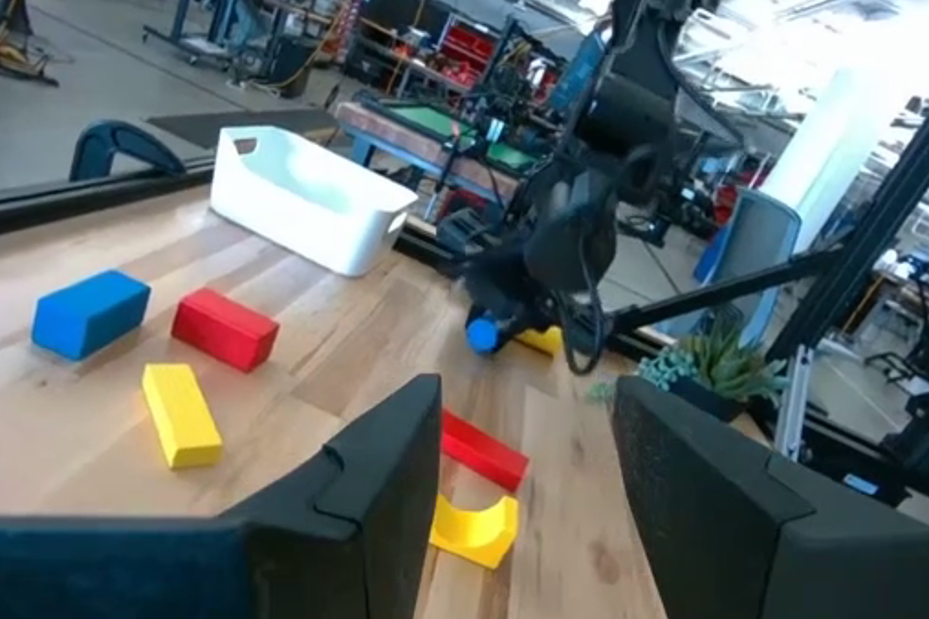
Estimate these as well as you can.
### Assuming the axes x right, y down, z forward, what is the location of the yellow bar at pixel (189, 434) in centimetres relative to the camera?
(-15.6, 7.0, 31.3)

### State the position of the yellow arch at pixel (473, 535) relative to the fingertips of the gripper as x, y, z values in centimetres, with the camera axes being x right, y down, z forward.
(-1.6, 11.6, 23.3)

